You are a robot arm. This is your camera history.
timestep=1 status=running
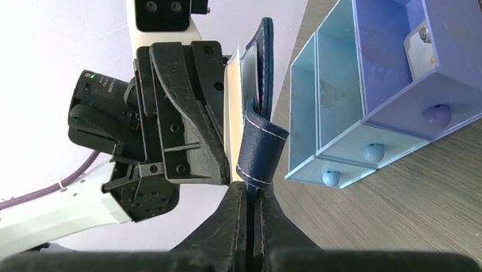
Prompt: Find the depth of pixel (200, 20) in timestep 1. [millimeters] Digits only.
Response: 716

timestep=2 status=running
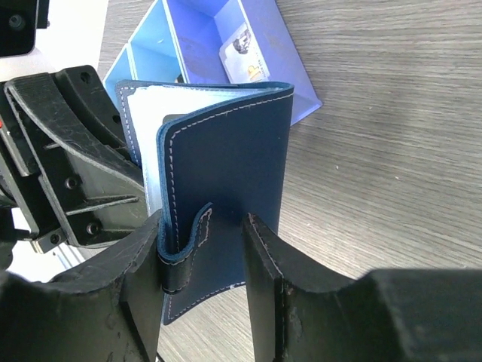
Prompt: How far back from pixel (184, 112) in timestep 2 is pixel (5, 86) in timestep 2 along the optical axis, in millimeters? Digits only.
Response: 21

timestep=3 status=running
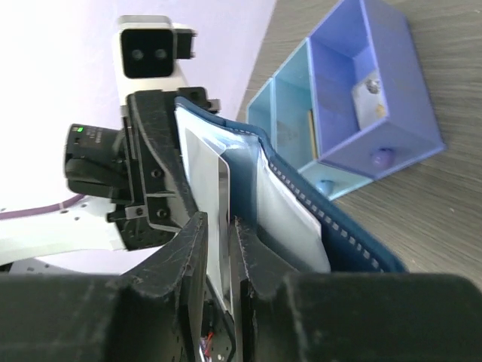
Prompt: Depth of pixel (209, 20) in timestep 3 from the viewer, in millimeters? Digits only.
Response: 700

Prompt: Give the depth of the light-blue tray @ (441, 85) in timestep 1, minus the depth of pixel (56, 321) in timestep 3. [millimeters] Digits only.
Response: 200

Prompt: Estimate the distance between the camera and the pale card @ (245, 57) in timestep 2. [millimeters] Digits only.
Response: 307

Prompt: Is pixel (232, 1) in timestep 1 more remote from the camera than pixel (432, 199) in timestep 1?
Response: yes

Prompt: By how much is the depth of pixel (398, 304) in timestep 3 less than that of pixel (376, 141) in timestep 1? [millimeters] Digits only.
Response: 278

